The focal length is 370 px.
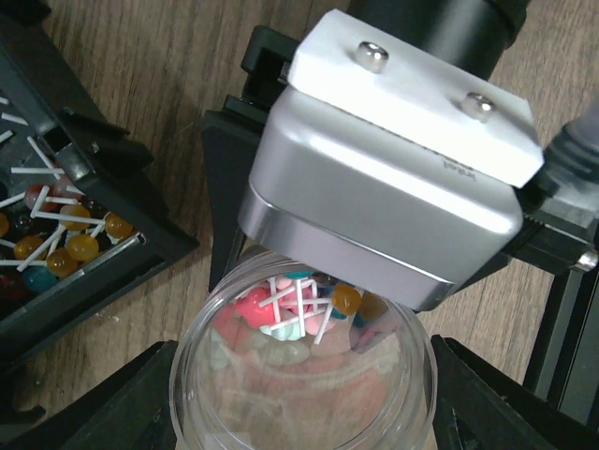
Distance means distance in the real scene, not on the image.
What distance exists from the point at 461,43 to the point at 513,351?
0.19 meters

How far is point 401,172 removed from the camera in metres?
0.05

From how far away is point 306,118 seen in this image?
0.05 metres

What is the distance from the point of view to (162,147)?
0.20 metres

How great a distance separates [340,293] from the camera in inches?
6.64

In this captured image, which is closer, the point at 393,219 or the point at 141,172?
the point at 393,219

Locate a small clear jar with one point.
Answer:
(281, 403)

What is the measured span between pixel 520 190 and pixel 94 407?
82mm

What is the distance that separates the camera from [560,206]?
6.1 centimetres

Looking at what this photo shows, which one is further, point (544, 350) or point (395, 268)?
point (544, 350)

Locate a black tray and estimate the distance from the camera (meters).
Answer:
[141, 257], 0.168 meters

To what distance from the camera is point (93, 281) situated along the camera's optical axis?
167 mm

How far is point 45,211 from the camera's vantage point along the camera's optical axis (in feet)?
0.61

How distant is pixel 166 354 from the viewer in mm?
80

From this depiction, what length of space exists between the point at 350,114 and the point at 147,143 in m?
0.17

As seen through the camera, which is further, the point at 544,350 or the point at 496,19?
the point at 544,350

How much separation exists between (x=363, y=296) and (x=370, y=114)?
114mm

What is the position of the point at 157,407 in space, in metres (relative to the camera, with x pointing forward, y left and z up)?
(0.064, 0.026, -0.032)

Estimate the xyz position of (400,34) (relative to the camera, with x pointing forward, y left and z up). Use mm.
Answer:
(109, -29, 58)
